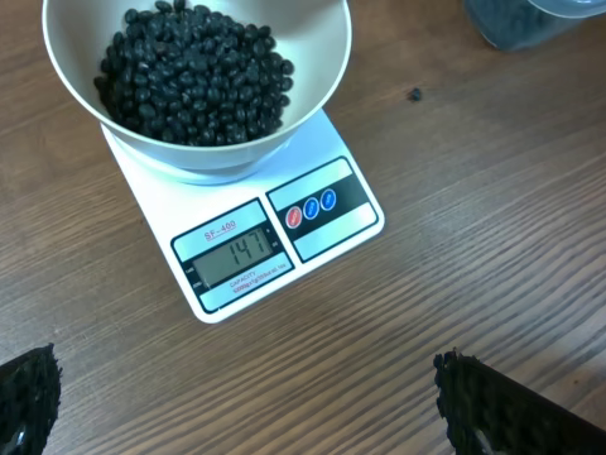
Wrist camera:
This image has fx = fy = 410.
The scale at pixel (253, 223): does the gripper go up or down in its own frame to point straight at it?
down

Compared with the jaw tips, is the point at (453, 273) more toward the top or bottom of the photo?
top

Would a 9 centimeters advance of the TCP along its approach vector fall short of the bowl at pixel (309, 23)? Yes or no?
yes

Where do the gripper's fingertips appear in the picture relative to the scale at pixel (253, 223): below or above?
below

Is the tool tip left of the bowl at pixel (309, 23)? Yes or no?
yes

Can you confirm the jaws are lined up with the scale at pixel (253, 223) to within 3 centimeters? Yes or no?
no

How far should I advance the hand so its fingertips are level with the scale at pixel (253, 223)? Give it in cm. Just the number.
18.2

